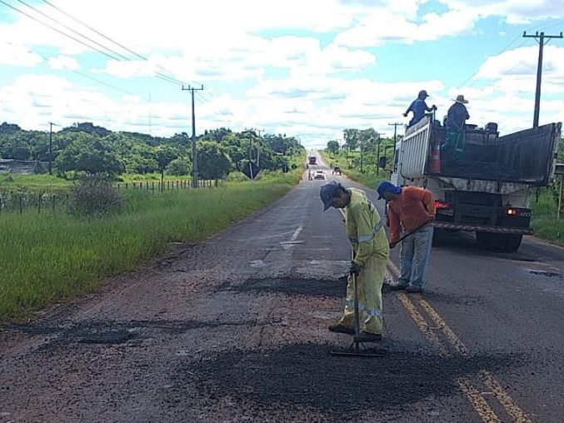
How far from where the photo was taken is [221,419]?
4.62 m

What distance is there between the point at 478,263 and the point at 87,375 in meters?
8.57

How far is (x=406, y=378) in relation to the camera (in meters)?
5.51

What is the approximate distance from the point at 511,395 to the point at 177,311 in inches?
165

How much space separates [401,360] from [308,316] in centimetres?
185

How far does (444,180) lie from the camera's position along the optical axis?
14113 millimetres

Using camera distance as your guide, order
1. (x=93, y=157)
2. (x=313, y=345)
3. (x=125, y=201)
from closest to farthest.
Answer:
(x=313, y=345) → (x=125, y=201) → (x=93, y=157)

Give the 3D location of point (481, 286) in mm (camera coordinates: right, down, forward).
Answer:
(2838, 1064, 9958)

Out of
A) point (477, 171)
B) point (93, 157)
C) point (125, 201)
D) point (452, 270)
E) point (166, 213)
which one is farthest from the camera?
point (93, 157)

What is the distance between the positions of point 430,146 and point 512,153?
1903 mm

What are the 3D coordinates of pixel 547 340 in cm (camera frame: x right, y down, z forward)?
(261, 127, 683)

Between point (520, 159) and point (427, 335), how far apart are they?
862cm

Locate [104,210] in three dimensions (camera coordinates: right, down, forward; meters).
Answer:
(-5.44, -0.04, 22.05)

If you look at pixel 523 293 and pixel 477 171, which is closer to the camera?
pixel 523 293

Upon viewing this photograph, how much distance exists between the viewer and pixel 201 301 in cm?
870

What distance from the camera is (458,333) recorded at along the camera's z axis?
702cm

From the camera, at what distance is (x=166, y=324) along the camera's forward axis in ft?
24.6

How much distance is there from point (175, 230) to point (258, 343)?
10239mm

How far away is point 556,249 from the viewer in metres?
16.3

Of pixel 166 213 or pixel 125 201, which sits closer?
pixel 166 213

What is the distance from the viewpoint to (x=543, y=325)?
7.56m

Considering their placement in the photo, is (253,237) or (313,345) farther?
(253,237)

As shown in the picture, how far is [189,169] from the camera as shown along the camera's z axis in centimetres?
7997
